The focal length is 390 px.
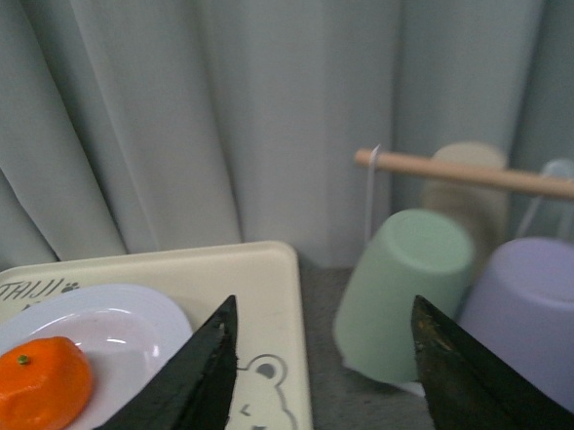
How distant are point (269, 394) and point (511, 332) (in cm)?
20.2

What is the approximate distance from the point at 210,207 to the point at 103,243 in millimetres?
148

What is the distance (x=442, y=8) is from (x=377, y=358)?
11.25 inches

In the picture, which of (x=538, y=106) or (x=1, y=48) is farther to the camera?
(x=538, y=106)

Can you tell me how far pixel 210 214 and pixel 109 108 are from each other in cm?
15.4

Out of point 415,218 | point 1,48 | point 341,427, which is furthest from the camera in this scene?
point 1,48

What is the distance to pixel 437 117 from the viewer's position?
37.2cm

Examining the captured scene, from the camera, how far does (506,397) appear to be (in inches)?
2.61

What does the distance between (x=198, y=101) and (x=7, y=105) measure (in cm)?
17.2

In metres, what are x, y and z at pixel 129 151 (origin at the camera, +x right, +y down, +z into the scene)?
(-0.157, -0.063, 0.385)

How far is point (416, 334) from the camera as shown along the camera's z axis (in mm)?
96

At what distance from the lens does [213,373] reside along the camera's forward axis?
0.074 m

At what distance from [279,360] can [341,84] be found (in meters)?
0.250

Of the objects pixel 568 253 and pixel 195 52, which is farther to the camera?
pixel 195 52

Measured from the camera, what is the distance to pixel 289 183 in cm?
40.8

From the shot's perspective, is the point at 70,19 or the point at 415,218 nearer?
the point at 415,218

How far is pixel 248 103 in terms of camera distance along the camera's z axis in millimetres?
370

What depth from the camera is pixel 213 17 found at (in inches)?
13.21

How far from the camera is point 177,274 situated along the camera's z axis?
0.466 meters

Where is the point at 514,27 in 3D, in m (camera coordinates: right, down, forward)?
(0.179, -0.148, 0.305)

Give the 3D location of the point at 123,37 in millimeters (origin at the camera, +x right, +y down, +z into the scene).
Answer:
(-136, -148, 321)

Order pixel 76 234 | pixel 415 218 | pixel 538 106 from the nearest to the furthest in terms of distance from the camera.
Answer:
pixel 415 218 → pixel 538 106 → pixel 76 234

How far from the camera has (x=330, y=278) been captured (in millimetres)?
442
